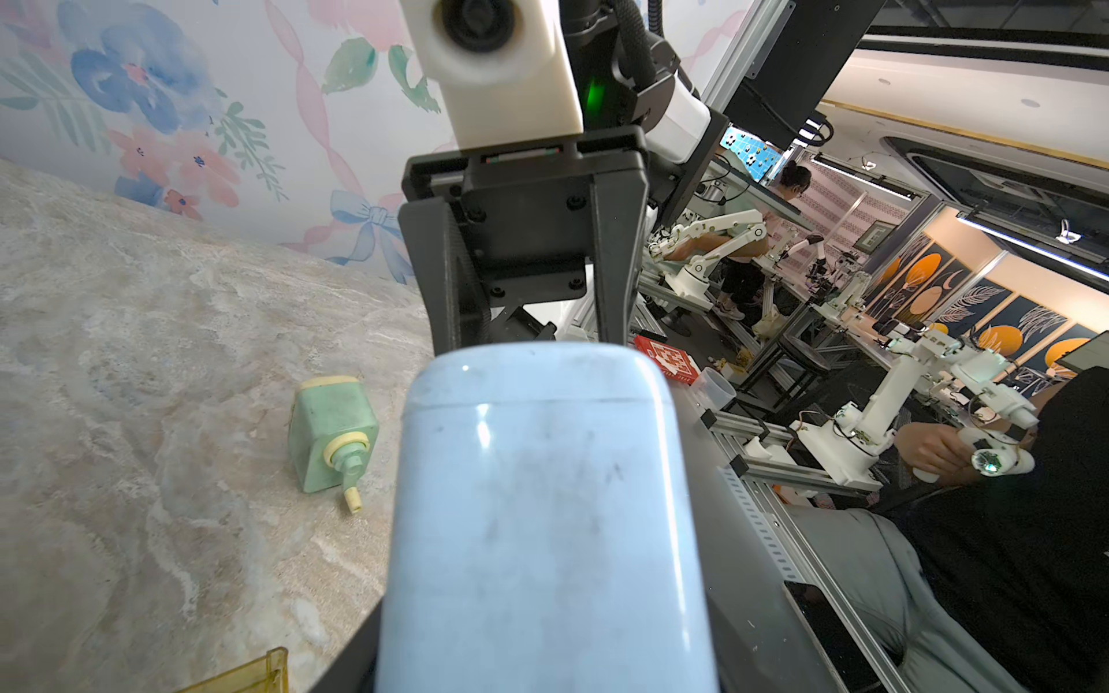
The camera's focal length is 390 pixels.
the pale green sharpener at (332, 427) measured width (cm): 7.3
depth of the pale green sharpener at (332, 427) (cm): 31.8
